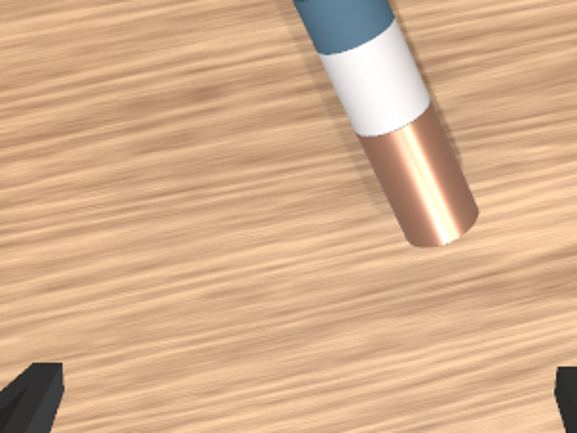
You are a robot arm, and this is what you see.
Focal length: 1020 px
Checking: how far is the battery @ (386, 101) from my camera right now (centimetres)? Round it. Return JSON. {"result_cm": 21}
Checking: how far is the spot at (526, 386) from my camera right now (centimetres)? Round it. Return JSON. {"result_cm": 27}
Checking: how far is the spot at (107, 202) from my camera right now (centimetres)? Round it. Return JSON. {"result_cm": 24}
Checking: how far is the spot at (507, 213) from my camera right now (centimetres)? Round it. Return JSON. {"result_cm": 25}
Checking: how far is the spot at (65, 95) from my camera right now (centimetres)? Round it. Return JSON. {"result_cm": 23}
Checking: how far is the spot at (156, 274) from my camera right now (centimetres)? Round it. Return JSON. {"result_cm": 25}
